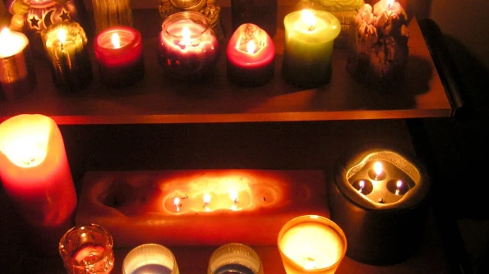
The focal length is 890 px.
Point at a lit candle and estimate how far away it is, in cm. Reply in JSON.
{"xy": [36, 175], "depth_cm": 93.9}
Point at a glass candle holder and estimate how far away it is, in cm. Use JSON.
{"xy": [311, 254], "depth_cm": 98.2}
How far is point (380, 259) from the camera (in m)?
0.975
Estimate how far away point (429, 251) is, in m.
0.993
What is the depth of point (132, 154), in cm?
110.9
